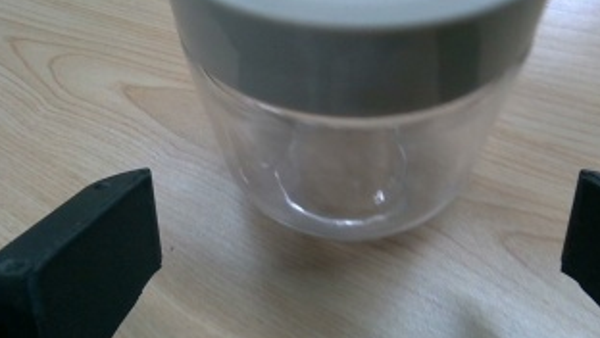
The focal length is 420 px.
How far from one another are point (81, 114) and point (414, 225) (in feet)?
0.448

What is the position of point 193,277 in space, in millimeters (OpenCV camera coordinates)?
(-33, 33, 131)

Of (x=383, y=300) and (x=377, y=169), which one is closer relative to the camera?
(x=383, y=300)

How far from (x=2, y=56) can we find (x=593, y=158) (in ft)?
0.819

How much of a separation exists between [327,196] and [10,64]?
0.158 metres

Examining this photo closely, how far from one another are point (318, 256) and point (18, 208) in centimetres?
10.5

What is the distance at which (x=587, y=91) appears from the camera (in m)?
0.160

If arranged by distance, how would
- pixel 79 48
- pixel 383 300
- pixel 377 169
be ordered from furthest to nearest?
1. pixel 79 48
2. pixel 377 169
3. pixel 383 300

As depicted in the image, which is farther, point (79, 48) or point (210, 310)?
point (79, 48)

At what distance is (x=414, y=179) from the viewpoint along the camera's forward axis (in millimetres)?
142

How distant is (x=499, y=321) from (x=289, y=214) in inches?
2.76

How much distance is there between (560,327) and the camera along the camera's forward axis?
114 millimetres

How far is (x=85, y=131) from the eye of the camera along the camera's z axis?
16.7 cm

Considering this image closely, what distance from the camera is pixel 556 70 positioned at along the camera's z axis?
0.551ft

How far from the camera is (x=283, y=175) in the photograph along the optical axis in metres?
0.146

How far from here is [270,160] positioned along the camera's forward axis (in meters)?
0.150

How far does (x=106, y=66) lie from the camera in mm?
187

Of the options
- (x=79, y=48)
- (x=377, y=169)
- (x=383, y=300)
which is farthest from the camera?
(x=79, y=48)

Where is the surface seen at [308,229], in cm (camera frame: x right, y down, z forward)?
(0.3, 1.9, 13.6)

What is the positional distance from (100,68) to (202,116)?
0.058 m

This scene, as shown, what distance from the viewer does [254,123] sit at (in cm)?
16.0

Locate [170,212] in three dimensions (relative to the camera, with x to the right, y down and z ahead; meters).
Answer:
(-0.044, 0.015, 0.145)

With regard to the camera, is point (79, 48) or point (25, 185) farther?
point (79, 48)
